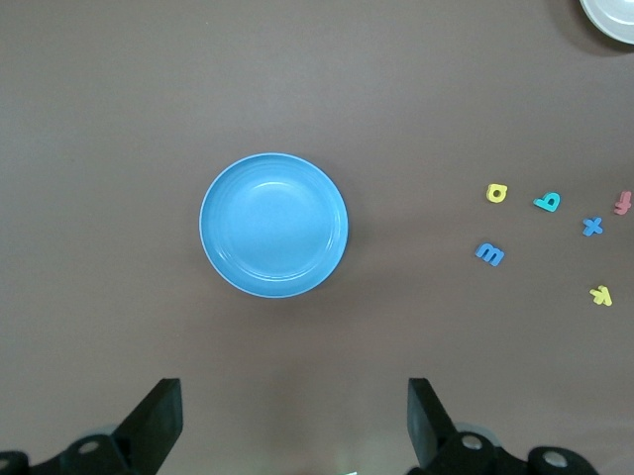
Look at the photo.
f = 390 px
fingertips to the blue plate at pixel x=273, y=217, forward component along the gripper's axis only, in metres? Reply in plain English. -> 0.371 metres ahead.
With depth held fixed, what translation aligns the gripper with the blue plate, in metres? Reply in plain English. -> That's 0.054 metres left and 0.064 metres up.
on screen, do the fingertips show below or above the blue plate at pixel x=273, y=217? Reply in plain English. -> In the picture, the fingertips are below the blue plate at pixel x=273, y=217.
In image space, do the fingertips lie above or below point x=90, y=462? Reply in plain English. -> The fingertips appear above point x=90, y=462 in the picture.
